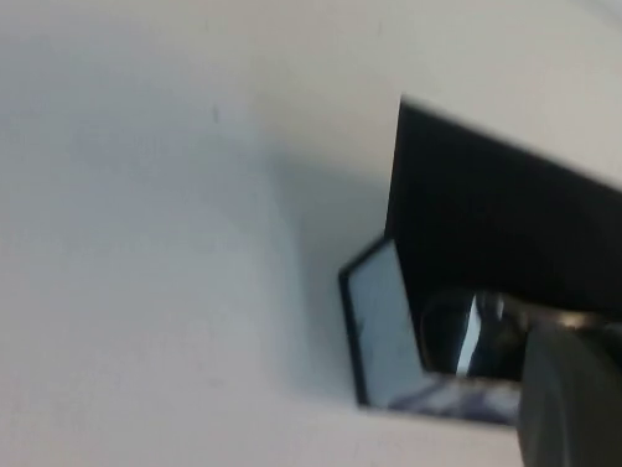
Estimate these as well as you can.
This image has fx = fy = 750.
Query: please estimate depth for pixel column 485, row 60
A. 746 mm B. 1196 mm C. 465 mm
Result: C.
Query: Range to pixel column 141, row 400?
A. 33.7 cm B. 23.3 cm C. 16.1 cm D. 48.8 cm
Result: B.
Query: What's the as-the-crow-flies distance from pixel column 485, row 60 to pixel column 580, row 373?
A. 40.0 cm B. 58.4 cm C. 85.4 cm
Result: A.
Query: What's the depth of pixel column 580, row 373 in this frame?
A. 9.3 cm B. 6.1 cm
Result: A.
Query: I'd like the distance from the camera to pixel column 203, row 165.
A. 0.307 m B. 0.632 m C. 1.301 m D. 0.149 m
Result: A.
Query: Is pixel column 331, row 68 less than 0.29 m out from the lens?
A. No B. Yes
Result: A.
